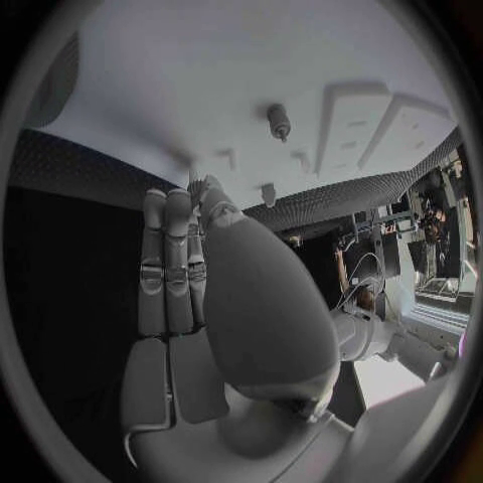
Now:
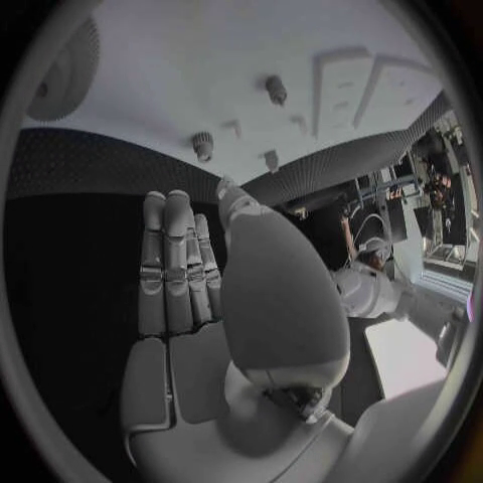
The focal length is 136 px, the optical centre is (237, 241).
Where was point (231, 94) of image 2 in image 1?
[228, 120]
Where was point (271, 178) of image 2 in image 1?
[266, 209]
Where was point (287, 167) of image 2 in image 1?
[284, 200]
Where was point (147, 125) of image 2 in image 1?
[134, 143]
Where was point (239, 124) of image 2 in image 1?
[235, 154]
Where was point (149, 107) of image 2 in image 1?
[136, 124]
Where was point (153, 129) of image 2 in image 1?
[141, 147]
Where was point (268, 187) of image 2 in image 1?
[263, 216]
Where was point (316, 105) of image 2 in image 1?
[321, 142]
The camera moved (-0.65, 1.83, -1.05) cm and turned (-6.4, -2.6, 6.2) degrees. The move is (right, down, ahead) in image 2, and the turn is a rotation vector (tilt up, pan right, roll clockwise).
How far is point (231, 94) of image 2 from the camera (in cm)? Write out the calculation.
Same point in image 1: (228, 120)
Lens distortion: too large to triangulate
Estimated depth: about 8.5 cm
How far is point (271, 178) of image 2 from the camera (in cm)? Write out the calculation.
Same point in image 1: (266, 209)
Lens distortion: too large to triangulate
Estimated depth: about 30.6 cm
